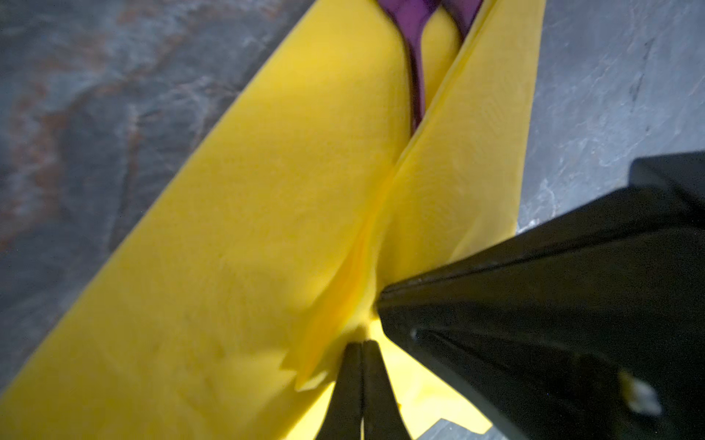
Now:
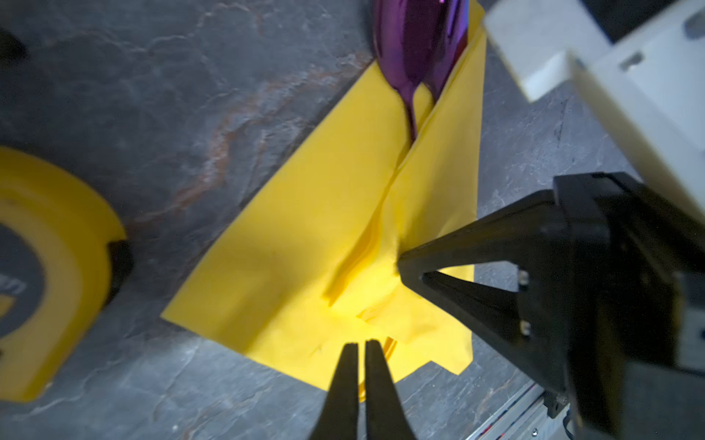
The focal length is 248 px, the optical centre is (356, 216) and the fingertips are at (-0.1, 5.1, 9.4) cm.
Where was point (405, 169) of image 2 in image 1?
[409, 159]
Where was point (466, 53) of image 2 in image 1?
out of view
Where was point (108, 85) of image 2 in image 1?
out of view
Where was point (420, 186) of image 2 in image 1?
[434, 183]
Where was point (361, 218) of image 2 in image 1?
[340, 236]
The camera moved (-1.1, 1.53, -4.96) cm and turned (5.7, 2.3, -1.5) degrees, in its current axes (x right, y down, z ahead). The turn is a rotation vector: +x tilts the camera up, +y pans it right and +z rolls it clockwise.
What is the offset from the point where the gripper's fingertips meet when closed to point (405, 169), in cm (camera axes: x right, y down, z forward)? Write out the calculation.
Same point in image 1: (409, 159)
Lens distortion: small
With the camera's turn undone = (409, 159) rotated by (-5.7, -2.3, 1.5) degrees = (399, 186)
Disparity in y = 186 - 169 = 17 px
Pixels from centre = 186 - 216 = -30 px
Depth = (focal length * move down - pixels from centre * move ahead) / disparity = (248 * 1.53 - (-30) * (-4.96)) / 17 = (379.44 - 148.8) / 17 = 230.64 / 17 = 13.6 cm
Right of the camera ≈ 2.6 cm
Down from the camera ≈ -2.4 cm
Offset = (right, down, depth) - fingertips = (2.6, -2.4, 13.6) - (-0.1, 5.1, 9.4) = (2.7, -7.5, 4.2) cm
Is that point where the fingertips would close? no
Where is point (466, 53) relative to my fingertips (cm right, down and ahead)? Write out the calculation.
Same point in image 1: out of view, so can't triangulate
Depth by eye ≈ 13.2 cm
Right of the camera ≈ 5.8 cm
Down from the camera ≈ -8.1 cm
Offset = (right, down, depth) - fingertips = (5.8, -8.1, 13.2) - (-0.1, 5.1, 9.4) = (5.9, -13.2, 3.8) cm
Is that point where the fingertips would close? no
